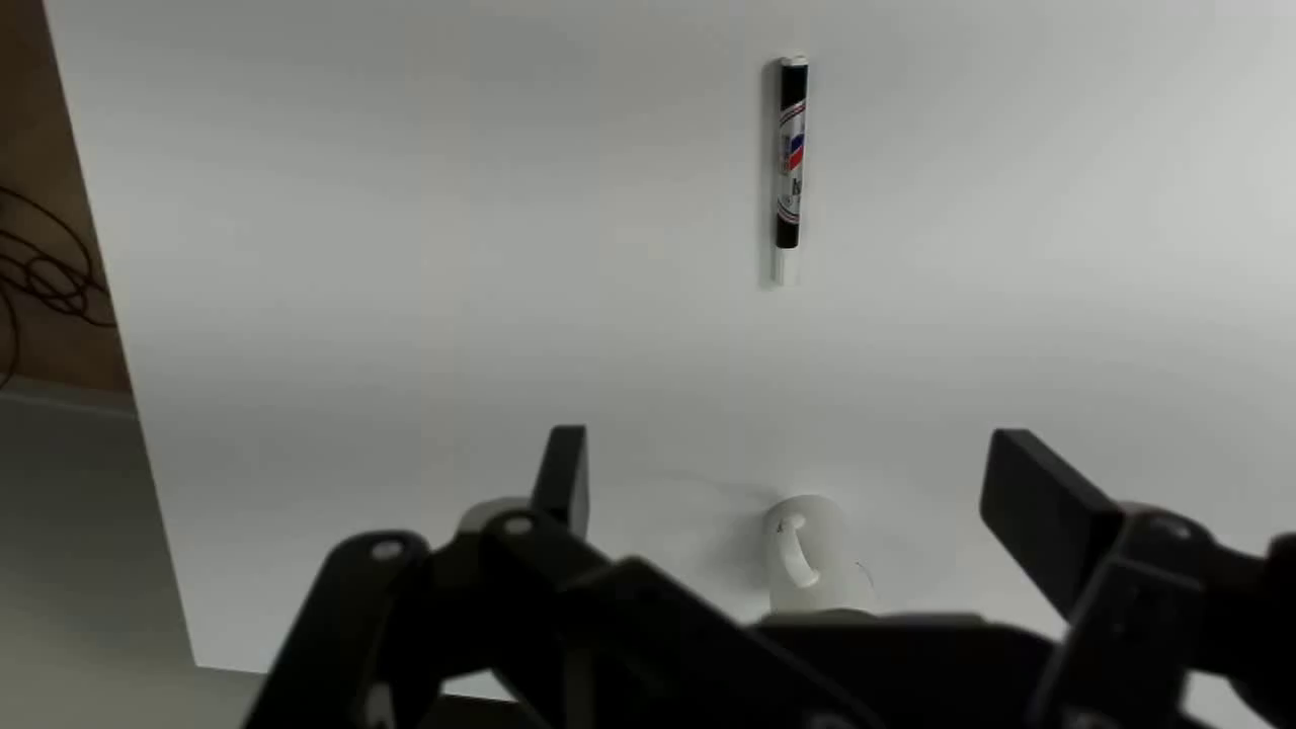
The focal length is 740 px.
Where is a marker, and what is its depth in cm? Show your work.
Location: (794, 74)
Edge pixels: (785, 284), (795, 56)
Apparent size = √((795 − 785)² + (284 − 56)²) = 228 px
True size ≈ 14.5 cm
Distance from the camera = focal length × true size / apparent size = 740 × 14.5 / 228 = 47.1 cm
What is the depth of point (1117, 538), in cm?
11.6
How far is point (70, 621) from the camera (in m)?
1.076
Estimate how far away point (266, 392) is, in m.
0.577
